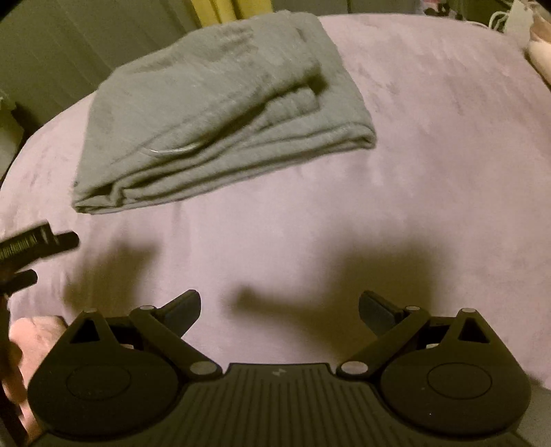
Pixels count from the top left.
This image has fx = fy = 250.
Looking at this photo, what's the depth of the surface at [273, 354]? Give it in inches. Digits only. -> 7.3
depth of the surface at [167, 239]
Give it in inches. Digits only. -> 9.4
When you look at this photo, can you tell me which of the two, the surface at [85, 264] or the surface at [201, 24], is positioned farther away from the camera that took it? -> surface at [201, 24]
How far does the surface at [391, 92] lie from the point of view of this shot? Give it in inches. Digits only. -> 9.6
